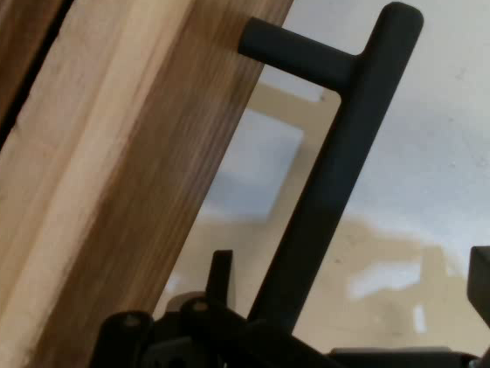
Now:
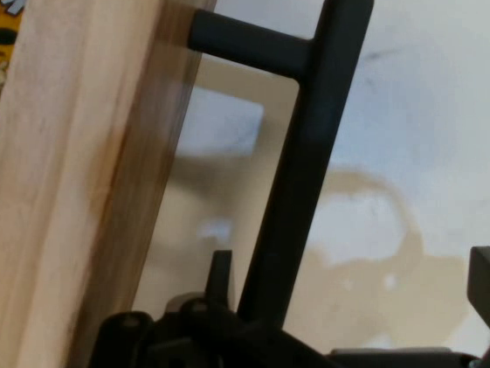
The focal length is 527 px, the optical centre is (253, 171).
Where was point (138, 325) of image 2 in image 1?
on the gripper
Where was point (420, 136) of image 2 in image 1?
out of view
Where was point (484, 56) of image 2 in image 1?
out of view
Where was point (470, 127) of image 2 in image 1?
out of view
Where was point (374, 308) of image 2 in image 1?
out of view
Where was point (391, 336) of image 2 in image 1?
out of view
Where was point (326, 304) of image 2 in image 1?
out of view
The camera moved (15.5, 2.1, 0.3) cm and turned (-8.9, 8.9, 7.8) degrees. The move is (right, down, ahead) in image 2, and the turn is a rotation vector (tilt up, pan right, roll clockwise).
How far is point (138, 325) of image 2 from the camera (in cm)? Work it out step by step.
In image 1: it moves with the camera, so can't triangulate
Depth by eye ~ 11.8 cm
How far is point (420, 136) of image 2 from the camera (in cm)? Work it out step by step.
In image 1: out of view, so can't triangulate
Depth by eye ~ 24.4 cm
